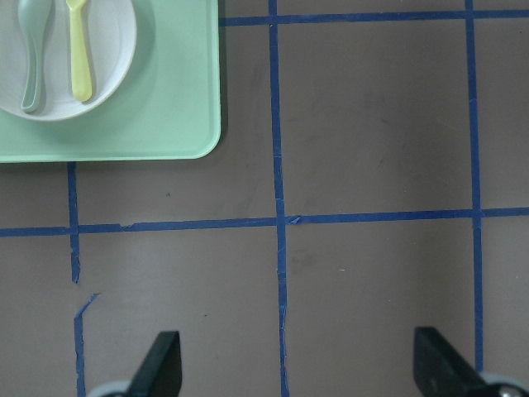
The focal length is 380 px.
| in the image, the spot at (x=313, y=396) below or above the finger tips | below |
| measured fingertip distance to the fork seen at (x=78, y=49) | 42.4 cm |
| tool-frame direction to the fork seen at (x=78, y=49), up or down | up |
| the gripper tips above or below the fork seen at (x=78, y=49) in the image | below |
